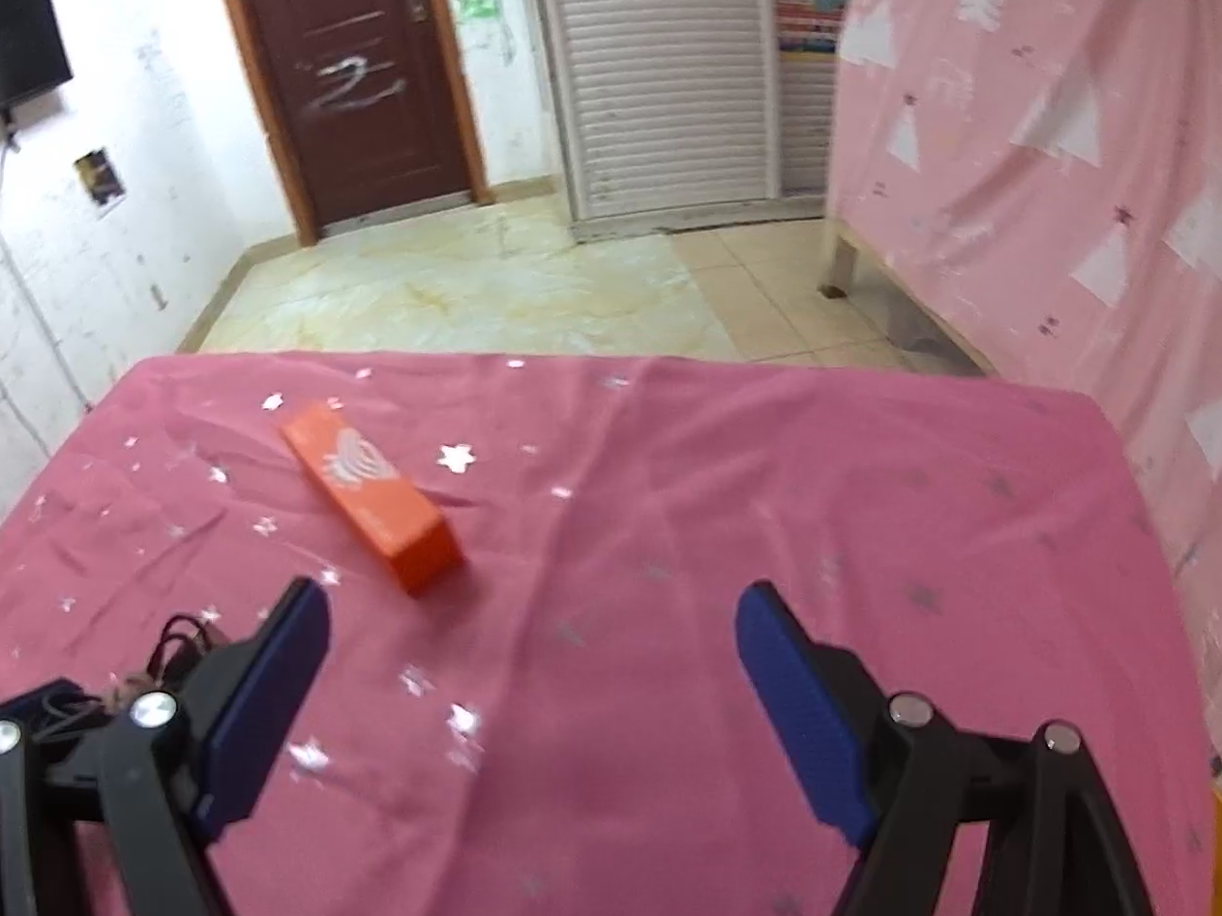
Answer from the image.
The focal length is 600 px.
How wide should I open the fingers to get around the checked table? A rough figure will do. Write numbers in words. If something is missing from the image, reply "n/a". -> n/a
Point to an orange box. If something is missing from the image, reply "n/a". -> (377, 495)
